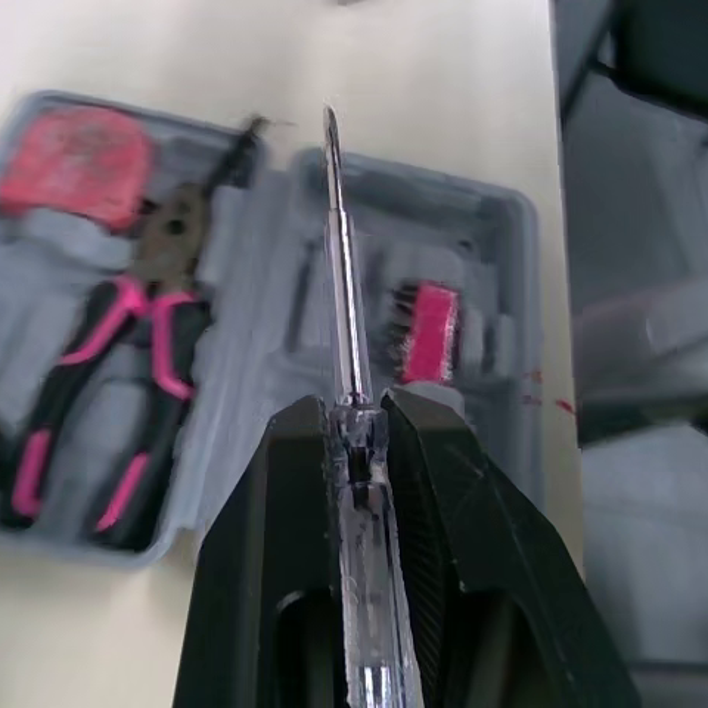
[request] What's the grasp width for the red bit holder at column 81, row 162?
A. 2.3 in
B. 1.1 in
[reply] A
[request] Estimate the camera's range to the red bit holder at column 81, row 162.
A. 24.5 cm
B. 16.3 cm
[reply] A
